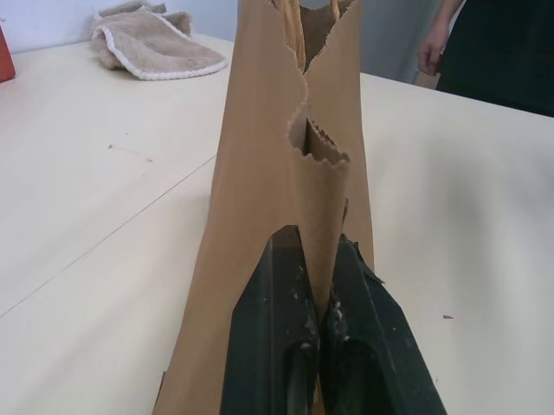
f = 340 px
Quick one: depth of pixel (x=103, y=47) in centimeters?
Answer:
47.2
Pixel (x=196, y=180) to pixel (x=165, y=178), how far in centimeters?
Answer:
2.6
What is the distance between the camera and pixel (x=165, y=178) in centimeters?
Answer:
29.3
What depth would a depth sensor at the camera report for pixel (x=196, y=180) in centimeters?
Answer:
29.9
